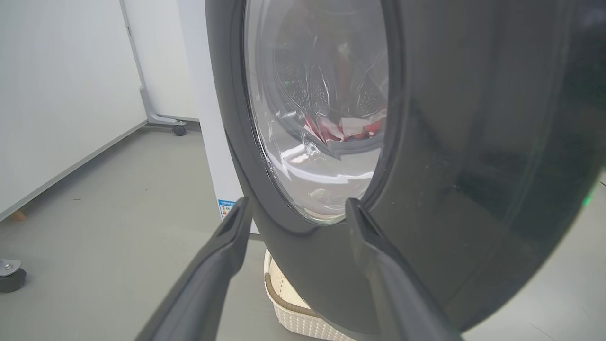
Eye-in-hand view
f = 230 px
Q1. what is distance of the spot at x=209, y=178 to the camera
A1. 93.6cm

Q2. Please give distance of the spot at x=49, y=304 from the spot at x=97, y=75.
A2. 83.8cm

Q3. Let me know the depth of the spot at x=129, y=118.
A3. 107.7cm

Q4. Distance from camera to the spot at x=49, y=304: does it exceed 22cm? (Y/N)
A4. Y

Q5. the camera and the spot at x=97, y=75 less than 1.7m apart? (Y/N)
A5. Y

